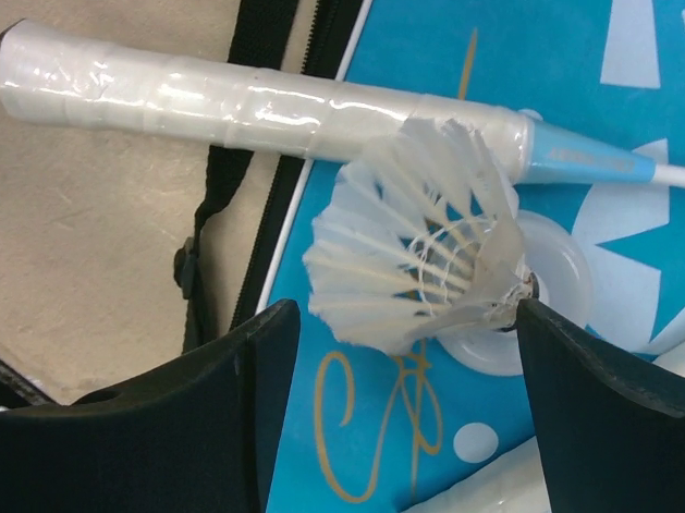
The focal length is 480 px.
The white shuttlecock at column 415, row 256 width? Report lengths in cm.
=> 6.6 centimetres
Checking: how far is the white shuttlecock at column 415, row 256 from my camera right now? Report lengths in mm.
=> 148 millimetres
